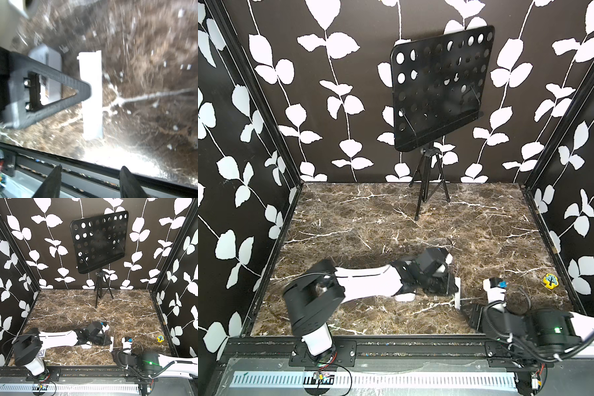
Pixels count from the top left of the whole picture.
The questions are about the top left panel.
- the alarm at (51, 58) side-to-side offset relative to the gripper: 9.1 cm left.
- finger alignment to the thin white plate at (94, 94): 0.4 cm right and 3.6 cm up.
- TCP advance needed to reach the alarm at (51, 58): 21.9 cm.
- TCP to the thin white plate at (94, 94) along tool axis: 6.4 cm.
